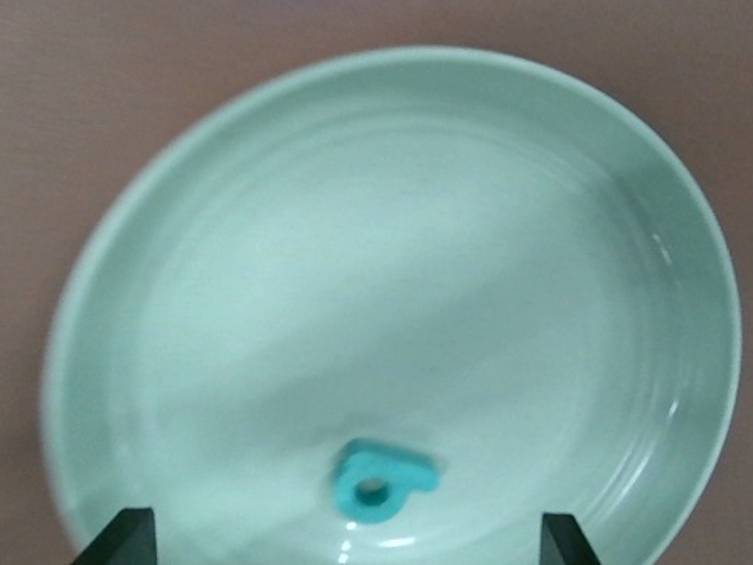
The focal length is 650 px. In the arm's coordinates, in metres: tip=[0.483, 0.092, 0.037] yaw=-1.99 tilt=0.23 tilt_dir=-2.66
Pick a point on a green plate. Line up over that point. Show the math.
Green plate: pixel (393, 220)
Spot straight below the gripper: (336, 448)
Gap right in the image ≈ 0.018 m
Gap up in the image ≈ 0.072 m
Image right, in the arm's axes = (cos(yaw), sin(yaw)) = (cos(-1.99), sin(-1.99)) = (-0.407, -0.913)
Image up, in the arm's axes = (-sin(yaw), cos(yaw)) = (0.913, -0.407)
Move = gap right × image right + gap up × image up = 0.018 × (-0.407, -0.913) + 0.072 × (0.913, -0.407) = (0.058, -0.046) m
Goal = tip + move = (0.483, 0.092) + (0.058, -0.046) = (0.541, 0.046) m
Length of the move = √(0.058² + (-0.046)²) = 0.074 m
Lined up before the move (within 0.02 m)? 0.074 ≥ 0.02, so no
